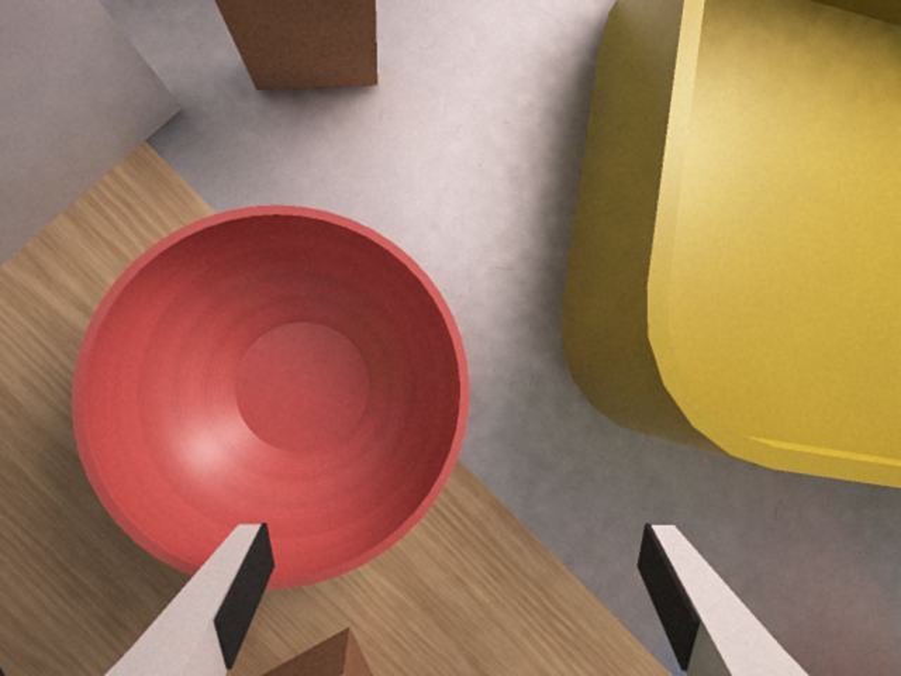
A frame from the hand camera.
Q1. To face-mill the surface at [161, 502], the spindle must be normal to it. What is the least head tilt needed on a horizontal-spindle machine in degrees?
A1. About 20 degrees

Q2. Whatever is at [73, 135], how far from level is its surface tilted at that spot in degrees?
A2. About 90 degrees

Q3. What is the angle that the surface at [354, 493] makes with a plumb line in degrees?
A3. About 48 degrees

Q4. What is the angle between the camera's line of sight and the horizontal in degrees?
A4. About 82 degrees

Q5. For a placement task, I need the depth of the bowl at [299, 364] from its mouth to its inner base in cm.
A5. About 3.6 cm

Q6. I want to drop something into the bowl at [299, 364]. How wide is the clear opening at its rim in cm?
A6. About 9.9 cm

